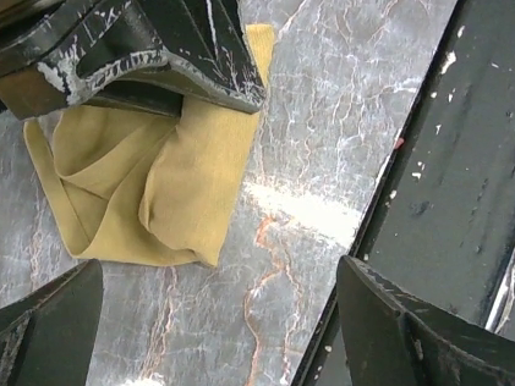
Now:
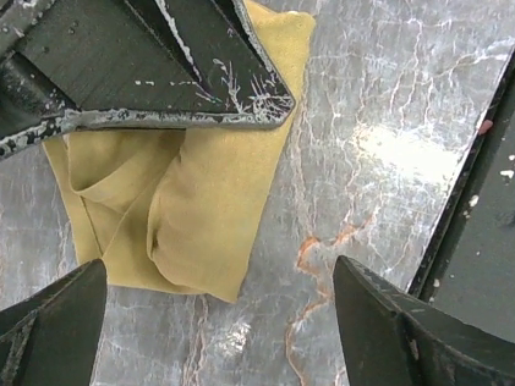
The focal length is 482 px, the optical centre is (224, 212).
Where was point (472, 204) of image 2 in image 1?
[392, 197]
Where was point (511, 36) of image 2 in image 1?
[419, 75]
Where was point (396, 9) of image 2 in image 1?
[339, 46]
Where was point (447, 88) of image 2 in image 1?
[374, 108]
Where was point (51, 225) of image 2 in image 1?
[29, 198]
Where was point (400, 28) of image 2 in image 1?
[341, 60]
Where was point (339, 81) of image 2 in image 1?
[294, 95]
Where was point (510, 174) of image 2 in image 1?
[418, 175]
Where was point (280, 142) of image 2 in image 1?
[254, 133]
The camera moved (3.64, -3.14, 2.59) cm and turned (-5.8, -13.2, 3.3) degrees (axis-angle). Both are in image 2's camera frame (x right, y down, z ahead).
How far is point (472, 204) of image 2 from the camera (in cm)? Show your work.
In image 1: (392, 197)
Lens distortion: small
Without the rotation = (392, 197) rotated by (5.8, 13.2, -3.3) degrees = (530, 128)
Parallax in y = 128 − 204 = -76 px
Pixels from centre = 128 − 212 = -84 px
Depth = (focal length × move down − pixels from centre × move ahead) / parallax = (482 × (-3.14) − (-84) × 2.59) / (-76) = (-1513.48 − (-217.56)) / (-76) = -1295.92 / (-76) = 17.1 cm
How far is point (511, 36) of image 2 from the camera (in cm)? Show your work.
In image 1: (419, 75)
Lens distortion: small
Without the rotation = (419, 75) rotated by (5.8, 13.2, -3.3) degrees = (564, -19)
Parallax in y = -19 − 36 = -55 px
Pixels from centre = -19 − 212 = -231 px
Depth = (focal length × move down − pixels from centre × move ahead) / parallax = (482 × (-3.14) − (-231) × 2.59) / (-55) = (-1513.48 − (-598.29)) / (-55) = -915.19 / (-55) = 16.6 cm
